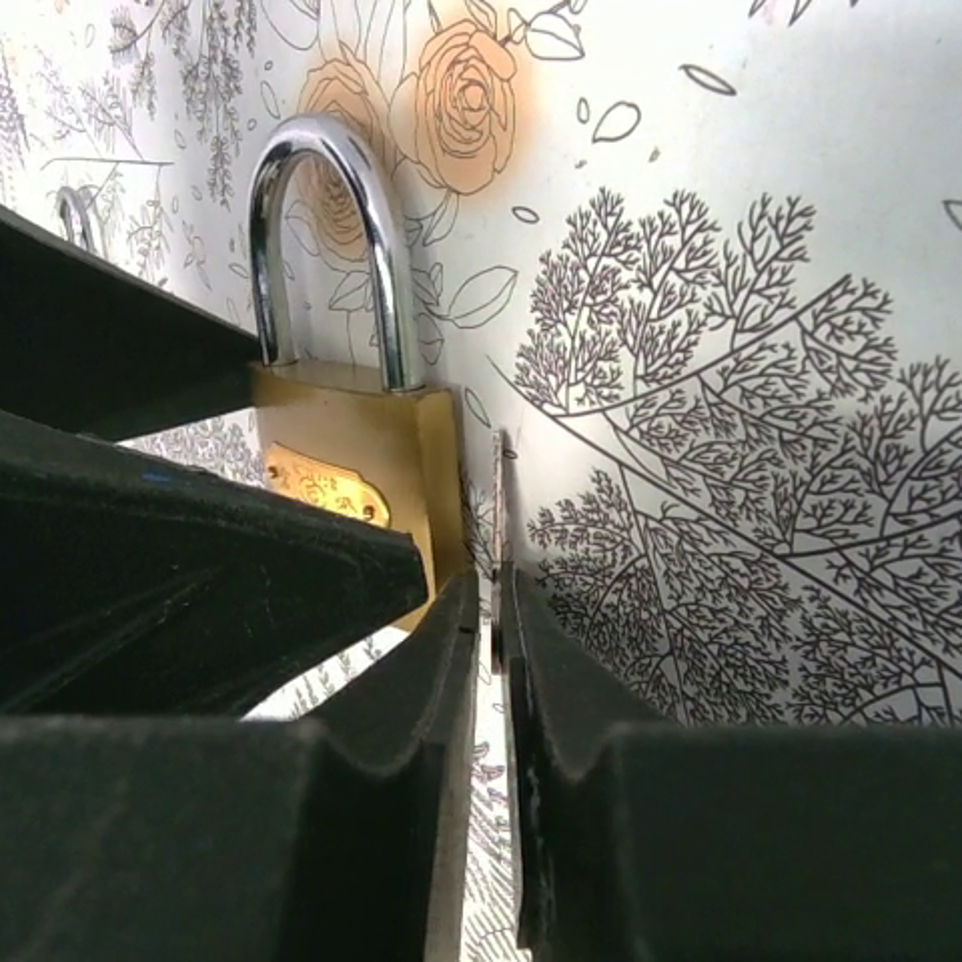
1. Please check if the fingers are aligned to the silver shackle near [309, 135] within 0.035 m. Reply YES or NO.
NO
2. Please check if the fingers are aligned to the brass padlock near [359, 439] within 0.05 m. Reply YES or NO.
YES
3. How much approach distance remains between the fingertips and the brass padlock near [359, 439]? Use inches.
Approximately 1.0 in.
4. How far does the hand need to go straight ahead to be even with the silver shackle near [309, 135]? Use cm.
6.7 cm.
